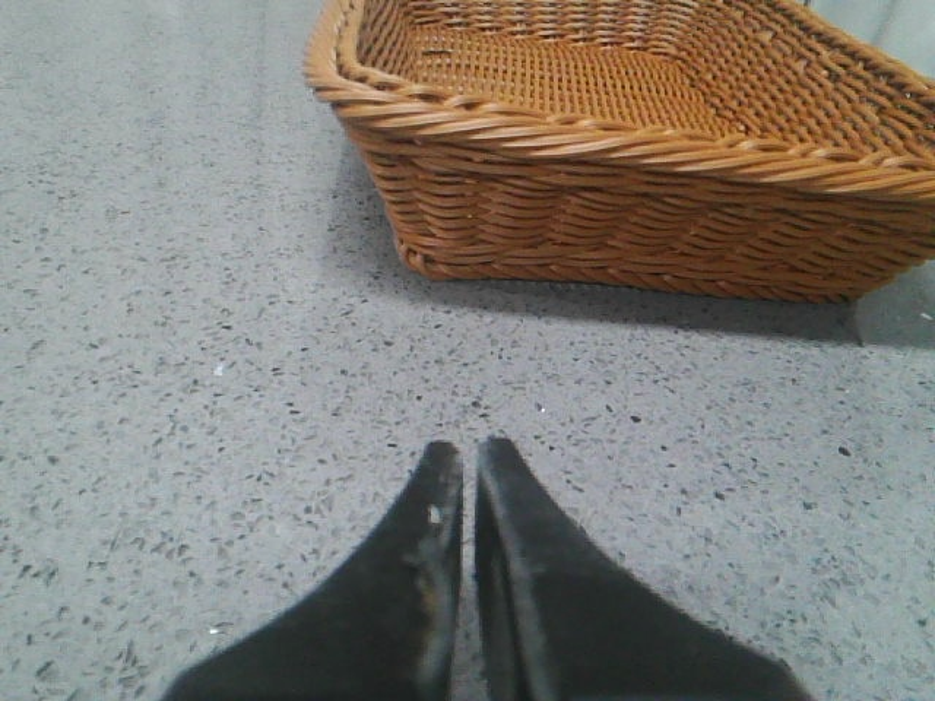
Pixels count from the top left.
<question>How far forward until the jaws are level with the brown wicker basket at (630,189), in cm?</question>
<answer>Approx. 10.1 cm.</answer>
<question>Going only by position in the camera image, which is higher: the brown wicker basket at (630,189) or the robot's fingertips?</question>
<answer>The brown wicker basket at (630,189).</answer>
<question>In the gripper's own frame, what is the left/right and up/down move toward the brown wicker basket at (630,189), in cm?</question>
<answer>4.6 cm right and 3.6 cm up.</answer>
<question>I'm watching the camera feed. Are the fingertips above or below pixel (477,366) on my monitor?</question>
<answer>Below.</answer>
